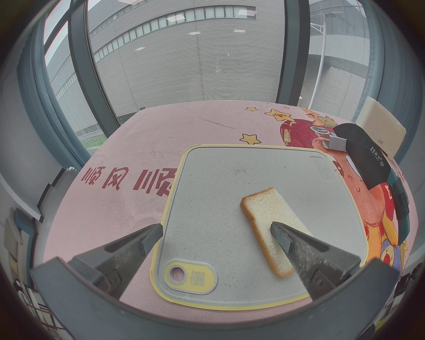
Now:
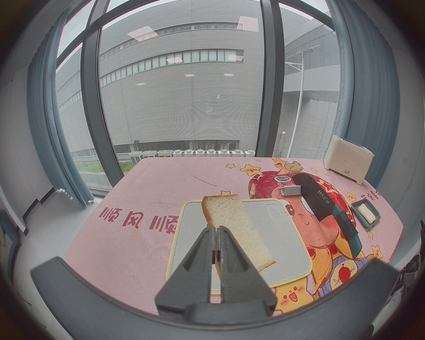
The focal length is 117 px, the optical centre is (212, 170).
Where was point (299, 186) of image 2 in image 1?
[344, 140]
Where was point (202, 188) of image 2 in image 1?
[215, 131]
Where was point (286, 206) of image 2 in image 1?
[333, 162]
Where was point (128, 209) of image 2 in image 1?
[112, 165]
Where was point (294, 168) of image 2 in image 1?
[328, 122]
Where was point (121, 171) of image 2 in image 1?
hidden
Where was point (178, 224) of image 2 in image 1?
[176, 180]
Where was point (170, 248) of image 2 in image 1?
[161, 220]
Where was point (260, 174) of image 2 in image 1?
[292, 121]
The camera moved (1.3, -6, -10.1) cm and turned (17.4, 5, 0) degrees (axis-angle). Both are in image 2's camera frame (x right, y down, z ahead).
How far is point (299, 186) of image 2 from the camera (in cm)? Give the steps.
Match in image 1: (344, 140)
Lens distortion: too large to triangulate
Estimated depth ≈ 29.8 cm
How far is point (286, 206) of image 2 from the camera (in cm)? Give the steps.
Match in image 1: (333, 162)
Lens distortion: too large to triangulate
Estimated depth ≈ 27.5 cm
